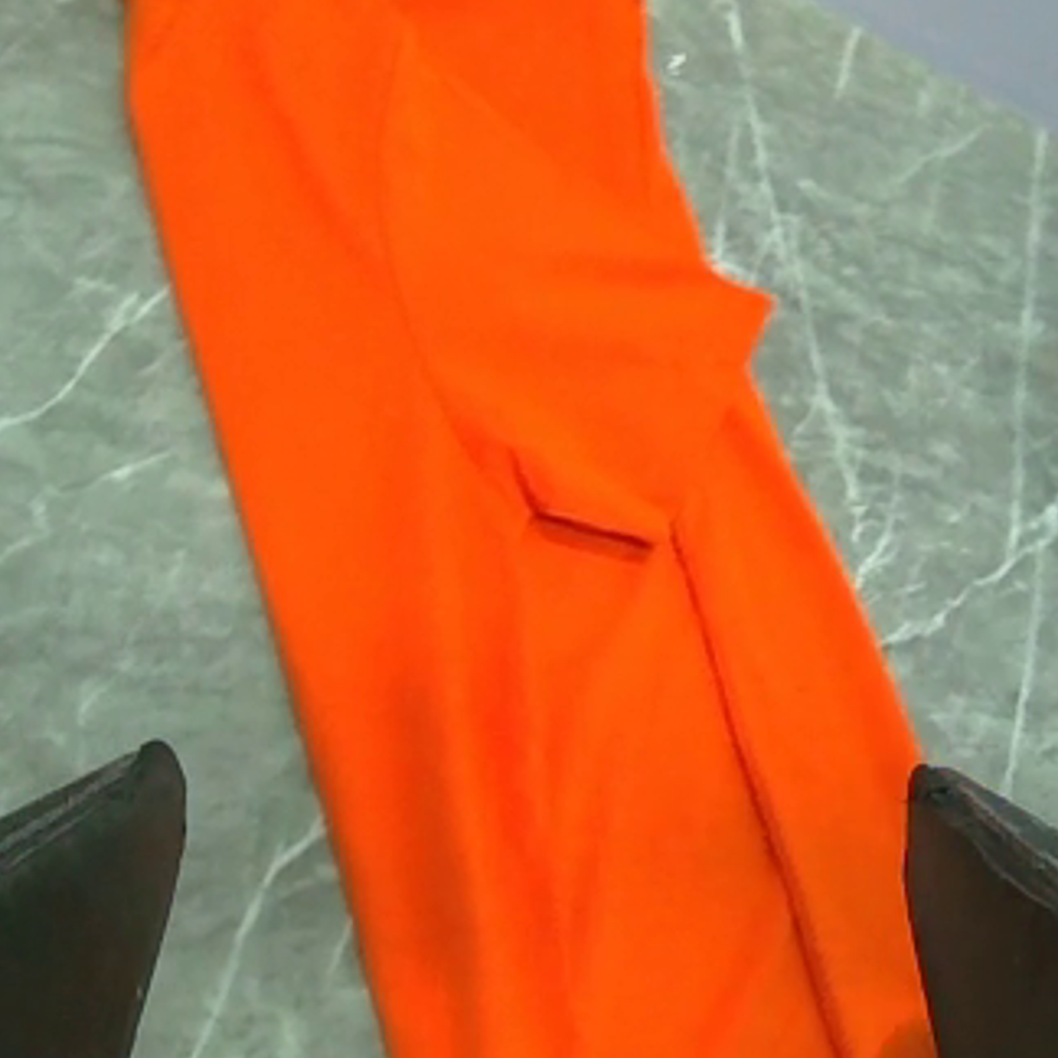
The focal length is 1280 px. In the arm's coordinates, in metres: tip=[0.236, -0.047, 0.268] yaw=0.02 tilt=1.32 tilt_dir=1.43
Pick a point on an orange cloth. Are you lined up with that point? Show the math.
Orange cloth: pixel (612, 742)
Going straight down, the gripper lands at: (78, 996)
Gap right in the picture ≈ 0.172 m
Gap up in the picture ≈ 0.103 m
Picture right, in the arm's axes = (cos(yaw), sin(yaw)) = (cos(0.02), sin(0.02)) = (1.000, 0.020)
Picture up, in the arm's axes = (-sin(yaw), cos(yaw)) = (-0.020, 1.000)
Move = gap right * picture right + gap up * picture up = 0.172 * (1.000, 0.020) + 0.103 * (-0.020, 1.000) = (0.170, 0.106) m
Goal = tip + move = (0.236, -0.047) + (0.170, 0.106) = (0.406, 0.059) m
Length of the move = sqrt(0.170^2 + 0.106^2) = 0.200 m
Lined up (within 0.02 m)? 0.200 >= 0.02, so no
